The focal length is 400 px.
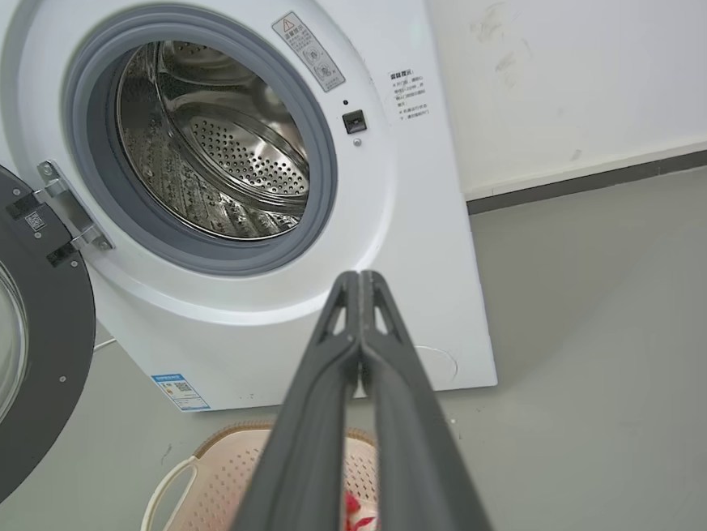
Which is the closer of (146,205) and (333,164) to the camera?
(333,164)

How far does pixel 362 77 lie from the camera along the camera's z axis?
0.409 metres

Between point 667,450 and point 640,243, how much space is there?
1.553ft

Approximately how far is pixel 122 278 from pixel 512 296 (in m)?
0.729

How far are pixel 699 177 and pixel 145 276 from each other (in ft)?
4.043

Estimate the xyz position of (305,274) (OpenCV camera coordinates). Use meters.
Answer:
(-0.070, 0.012, 0.574)

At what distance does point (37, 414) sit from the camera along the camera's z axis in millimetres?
495

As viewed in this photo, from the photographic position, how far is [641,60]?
86.8 cm

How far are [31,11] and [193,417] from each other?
2.409ft

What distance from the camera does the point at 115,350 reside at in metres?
1.164

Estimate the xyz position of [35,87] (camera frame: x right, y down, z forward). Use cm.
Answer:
(-38.0, -21.2, 46.3)

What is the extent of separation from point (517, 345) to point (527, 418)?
0.152 meters

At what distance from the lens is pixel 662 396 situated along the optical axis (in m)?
0.586

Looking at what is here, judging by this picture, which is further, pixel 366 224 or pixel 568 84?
pixel 568 84

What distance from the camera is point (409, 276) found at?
1.753 feet

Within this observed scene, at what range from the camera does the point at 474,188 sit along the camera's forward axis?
3.571ft

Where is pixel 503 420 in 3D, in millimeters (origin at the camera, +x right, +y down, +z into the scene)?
(236, 245, 637)

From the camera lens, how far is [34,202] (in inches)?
19.72

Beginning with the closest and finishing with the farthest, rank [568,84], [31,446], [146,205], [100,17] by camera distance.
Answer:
[100,17] < [31,446] < [146,205] < [568,84]

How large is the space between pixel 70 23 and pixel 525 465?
78.9cm

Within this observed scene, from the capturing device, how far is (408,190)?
1.506 feet

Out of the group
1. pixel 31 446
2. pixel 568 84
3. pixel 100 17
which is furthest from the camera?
pixel 568 84
